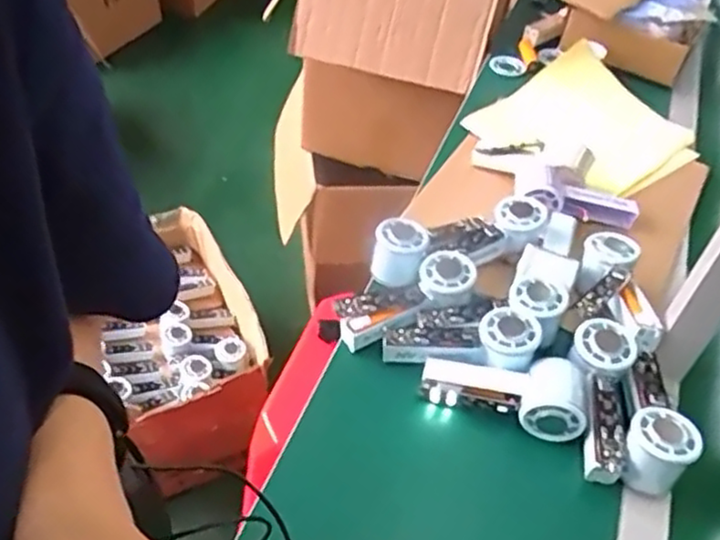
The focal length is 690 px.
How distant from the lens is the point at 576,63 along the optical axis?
1125 mm

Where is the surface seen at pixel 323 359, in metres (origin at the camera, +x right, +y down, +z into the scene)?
(-0.050, 0.124, 0.949)

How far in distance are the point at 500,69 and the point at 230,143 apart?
1.620m

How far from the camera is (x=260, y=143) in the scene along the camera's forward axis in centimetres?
257.4

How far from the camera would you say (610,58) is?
1122 millimetres

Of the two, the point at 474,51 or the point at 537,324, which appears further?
the point at 474,51

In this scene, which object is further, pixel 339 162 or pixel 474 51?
pixel 339 162

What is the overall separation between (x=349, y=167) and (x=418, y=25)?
348mm

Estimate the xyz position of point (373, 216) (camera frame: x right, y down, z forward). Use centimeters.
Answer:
(2.8, -11.1, 145.1)

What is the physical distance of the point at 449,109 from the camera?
1226 mm

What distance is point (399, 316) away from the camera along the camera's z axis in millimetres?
708

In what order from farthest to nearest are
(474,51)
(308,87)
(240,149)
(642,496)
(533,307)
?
(240,149) > (308,87) > (474,51) > (533,307) > (642,496)

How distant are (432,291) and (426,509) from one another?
21.6 centimetres

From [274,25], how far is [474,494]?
2267 millimetres

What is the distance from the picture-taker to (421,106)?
1.270 metres

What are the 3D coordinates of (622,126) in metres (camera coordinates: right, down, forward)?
(0.409, -0.223, 1.106)

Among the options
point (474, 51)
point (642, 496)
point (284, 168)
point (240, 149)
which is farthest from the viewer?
point (240, 149)

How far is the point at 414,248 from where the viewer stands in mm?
747

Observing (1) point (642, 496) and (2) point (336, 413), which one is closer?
(1) point (642, 496)

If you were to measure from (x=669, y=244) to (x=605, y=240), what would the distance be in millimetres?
178

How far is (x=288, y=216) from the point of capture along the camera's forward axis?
153.4 cm

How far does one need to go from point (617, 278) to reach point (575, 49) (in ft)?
1.721

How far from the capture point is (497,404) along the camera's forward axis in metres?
0.654
